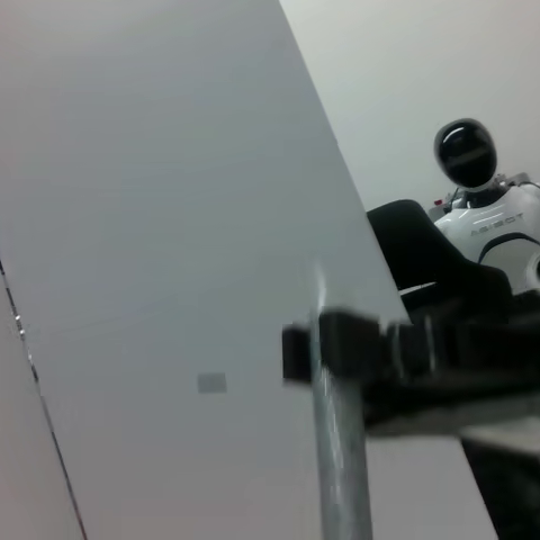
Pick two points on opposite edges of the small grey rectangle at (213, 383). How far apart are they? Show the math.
Actual size ≈ 2.9 cm
Opposite edges: (197, 383), (225, 383)
Size in the image = 225 - 197 = 28 px
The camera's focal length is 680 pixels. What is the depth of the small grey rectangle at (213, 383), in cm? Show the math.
Depth = focal length * actual size / size in the image = 680 * 2.9 / 28 = 70.4 cm
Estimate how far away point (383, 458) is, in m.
0.646
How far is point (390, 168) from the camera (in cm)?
245.4
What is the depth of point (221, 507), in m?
0.696
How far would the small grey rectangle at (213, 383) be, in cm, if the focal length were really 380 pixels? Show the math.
Depth = focal length * actual size / size in the image = 380 * 2.9 / 28 = 39.4 cm
